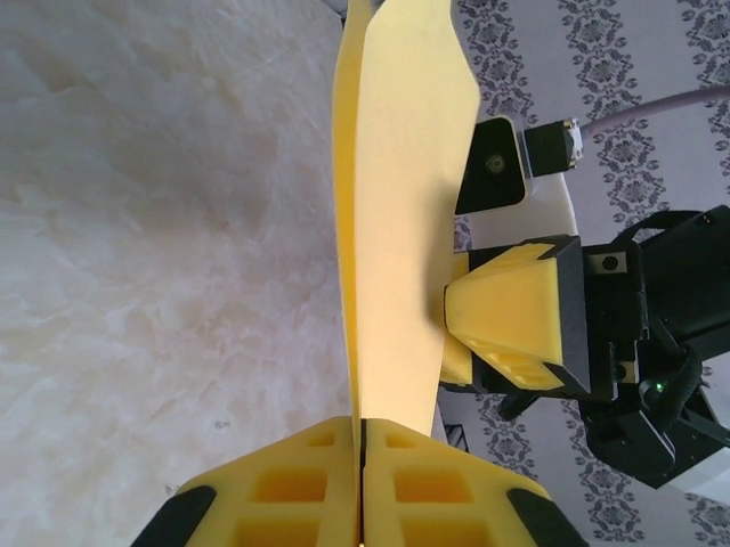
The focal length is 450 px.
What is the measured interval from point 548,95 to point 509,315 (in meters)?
0.649

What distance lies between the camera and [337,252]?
0.523m

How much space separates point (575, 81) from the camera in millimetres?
655

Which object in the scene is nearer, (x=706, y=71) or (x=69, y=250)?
(x=69, y=250)

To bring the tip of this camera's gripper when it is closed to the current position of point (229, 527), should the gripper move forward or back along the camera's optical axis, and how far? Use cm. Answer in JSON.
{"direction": "back", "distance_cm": 3.8}

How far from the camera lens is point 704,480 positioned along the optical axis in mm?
274

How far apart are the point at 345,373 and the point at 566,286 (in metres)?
0.350

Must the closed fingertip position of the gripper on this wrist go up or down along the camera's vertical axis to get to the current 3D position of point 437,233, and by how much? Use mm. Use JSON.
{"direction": "up", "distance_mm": 50}

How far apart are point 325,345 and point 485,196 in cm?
28.1

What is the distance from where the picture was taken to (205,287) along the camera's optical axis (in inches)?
13.01

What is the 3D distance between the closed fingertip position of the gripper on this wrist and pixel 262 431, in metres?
0.278

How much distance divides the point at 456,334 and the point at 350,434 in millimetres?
69

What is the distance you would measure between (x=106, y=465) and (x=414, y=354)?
0.192 meters

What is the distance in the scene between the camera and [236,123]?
1.338 ft

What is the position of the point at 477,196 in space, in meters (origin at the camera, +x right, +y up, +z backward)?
(0.058, 0.039, -0.216)

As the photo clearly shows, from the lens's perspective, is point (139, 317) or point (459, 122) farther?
point (139, 317)

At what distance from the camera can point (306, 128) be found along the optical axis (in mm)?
526

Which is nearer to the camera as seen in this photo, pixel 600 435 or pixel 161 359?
pixel 600 435

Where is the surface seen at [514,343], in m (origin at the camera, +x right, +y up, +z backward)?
(0.050, -0.021, -0.141)

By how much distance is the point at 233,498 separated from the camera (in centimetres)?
6.1

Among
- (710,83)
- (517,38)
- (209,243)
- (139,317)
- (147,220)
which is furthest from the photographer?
(517,38)

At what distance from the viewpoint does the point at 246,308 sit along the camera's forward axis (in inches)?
14.34

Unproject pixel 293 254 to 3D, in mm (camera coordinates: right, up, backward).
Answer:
(-63, 22, -442)

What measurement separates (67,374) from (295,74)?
431mm

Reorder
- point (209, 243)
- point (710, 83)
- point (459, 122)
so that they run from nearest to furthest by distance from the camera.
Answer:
point (459, 122) → point (209, 243) → point (710, 83)

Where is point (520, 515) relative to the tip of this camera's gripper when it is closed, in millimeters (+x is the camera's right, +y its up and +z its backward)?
(20, 4, 37)

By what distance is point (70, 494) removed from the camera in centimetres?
21.8
